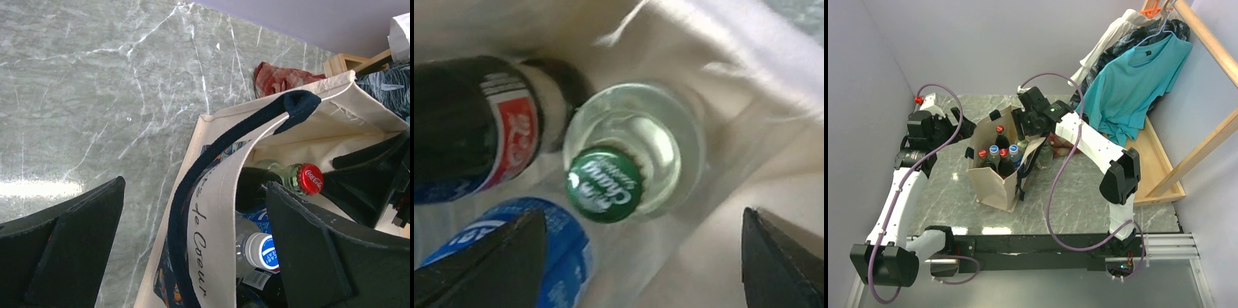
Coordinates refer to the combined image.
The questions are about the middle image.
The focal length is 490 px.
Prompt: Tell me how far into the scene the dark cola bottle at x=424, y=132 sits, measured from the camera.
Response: Approximately 161 millimetres.

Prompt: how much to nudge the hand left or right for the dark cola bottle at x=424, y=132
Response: Left by 72 millimetres.

